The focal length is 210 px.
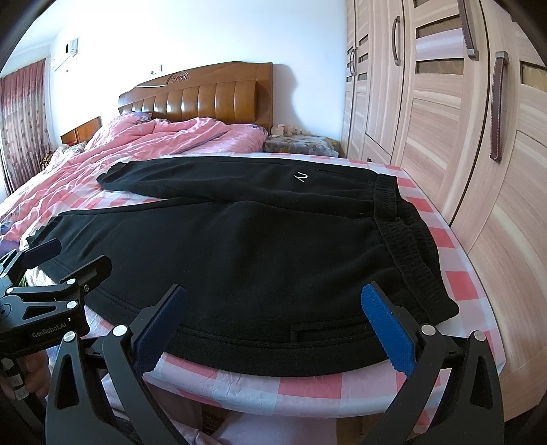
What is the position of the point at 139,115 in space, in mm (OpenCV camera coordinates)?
(-1230, -1008, 1425)

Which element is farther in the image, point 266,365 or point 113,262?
point 113,262

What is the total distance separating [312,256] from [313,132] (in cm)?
169.4

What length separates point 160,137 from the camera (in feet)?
3.755

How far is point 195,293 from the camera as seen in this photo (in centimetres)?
21.3

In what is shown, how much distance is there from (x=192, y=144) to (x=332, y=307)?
112.7 cm

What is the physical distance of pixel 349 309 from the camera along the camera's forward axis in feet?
0.630

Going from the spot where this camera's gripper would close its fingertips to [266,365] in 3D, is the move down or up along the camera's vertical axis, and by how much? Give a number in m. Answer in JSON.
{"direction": "down", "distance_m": 0.083}

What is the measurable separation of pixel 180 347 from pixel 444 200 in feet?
1.677

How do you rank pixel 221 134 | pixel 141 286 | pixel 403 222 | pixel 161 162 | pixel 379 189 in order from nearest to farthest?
1. pixel 141 286
2. pixel 403 222
3. pixel 379 189
4. pixel 161 162
5. pixel 221 134

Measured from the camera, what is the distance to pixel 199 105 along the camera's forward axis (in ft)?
4.920

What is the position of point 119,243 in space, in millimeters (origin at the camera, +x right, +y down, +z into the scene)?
(-253, 27, 275)

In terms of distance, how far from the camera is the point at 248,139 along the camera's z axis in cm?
124.5

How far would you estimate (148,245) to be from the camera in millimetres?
272

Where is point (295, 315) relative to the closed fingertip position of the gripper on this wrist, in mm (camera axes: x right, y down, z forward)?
(19, 49, 63)

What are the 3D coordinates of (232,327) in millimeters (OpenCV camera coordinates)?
(-41, 95, 183)

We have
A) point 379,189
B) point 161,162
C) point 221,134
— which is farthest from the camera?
point 221,134

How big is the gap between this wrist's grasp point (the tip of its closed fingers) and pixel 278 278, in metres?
0.102

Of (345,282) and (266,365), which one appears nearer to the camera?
(266,365)

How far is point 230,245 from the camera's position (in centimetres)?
26.7

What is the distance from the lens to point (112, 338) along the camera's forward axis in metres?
0.055

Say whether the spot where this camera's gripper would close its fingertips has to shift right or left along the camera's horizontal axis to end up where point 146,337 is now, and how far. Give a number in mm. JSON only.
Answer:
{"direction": "left", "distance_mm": 52}

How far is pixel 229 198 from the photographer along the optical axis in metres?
0.345

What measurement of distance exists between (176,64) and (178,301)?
7.357 feet

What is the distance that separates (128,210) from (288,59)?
1693 mm

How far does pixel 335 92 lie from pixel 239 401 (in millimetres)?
1884

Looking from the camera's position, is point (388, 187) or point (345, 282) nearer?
point (345, 282)
